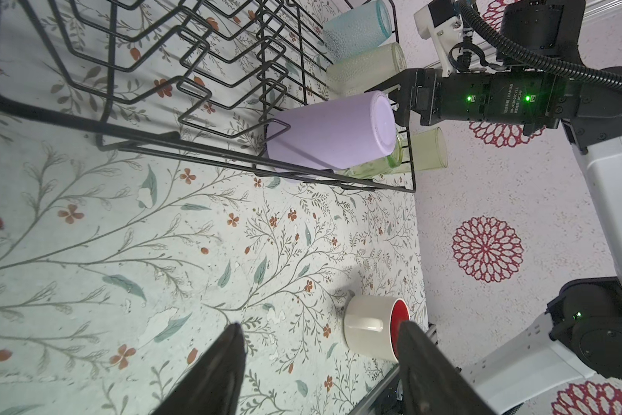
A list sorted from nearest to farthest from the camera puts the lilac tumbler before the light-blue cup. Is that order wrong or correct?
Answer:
correct
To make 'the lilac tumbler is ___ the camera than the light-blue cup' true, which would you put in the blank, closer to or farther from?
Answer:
closer to
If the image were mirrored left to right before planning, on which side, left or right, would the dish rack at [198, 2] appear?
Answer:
right
